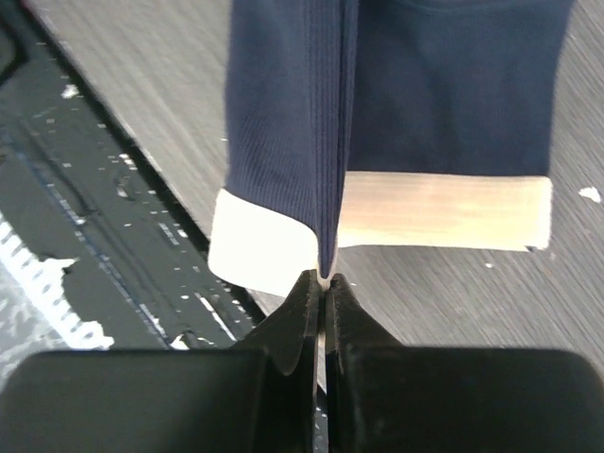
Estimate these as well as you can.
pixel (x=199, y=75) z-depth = 24 centimeters
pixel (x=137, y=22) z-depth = 25 centimeters
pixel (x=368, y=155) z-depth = 22 centimeters
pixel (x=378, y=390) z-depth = 3 centimeters
